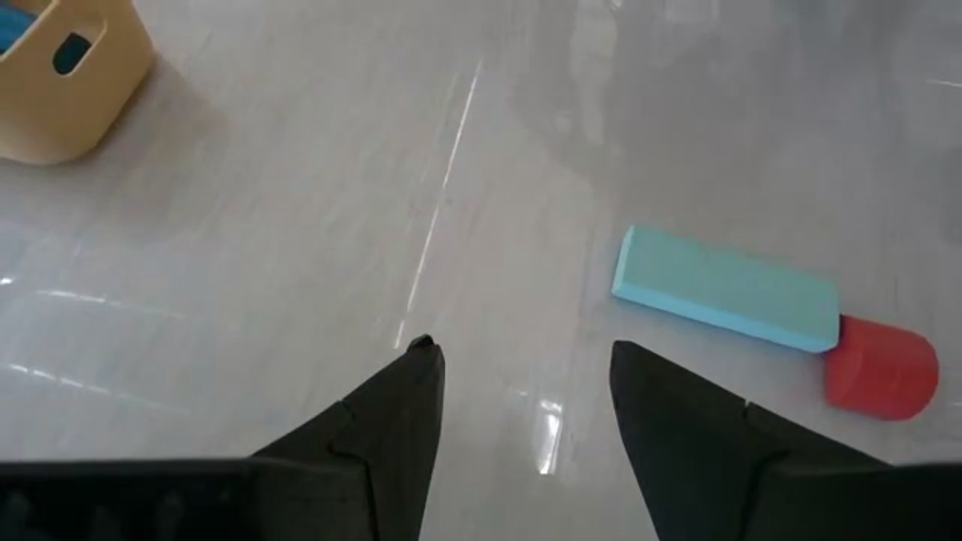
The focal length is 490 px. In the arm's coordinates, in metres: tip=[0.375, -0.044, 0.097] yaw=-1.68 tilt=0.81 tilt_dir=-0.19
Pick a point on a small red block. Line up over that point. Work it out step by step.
Small red block: at (883, 362)
Spot straight below the gripper: (494, 426)
Error right in the image ≈ 0.150 m
Error up in the image ≈ 0.020 m
Image right, in the arm's axes = (cos(yaw), sin(yaw)) = (cos(-1.68), sin(-1.68)) = (-0.109, -0.994)
Image up, in the arm's axes = (-sin(yaw), cos(yaw)) = (0.994, -0.109)
Move = error right * image right + error up * image up = 0.150 * (-0.109, -0.994) + 0.020 * (0.994, -0.109) = (0.004, -0.151) m
Target = tip + move = (0.375, -0.044) + (0.004, -0.151) = (0.379, -0.195) m
Length of the move = sqrt(0.004^2 + (-0.151)^2) = 0.151 m
Already lined up (within 0.02 m)? 0.151 >= 0.02, so no
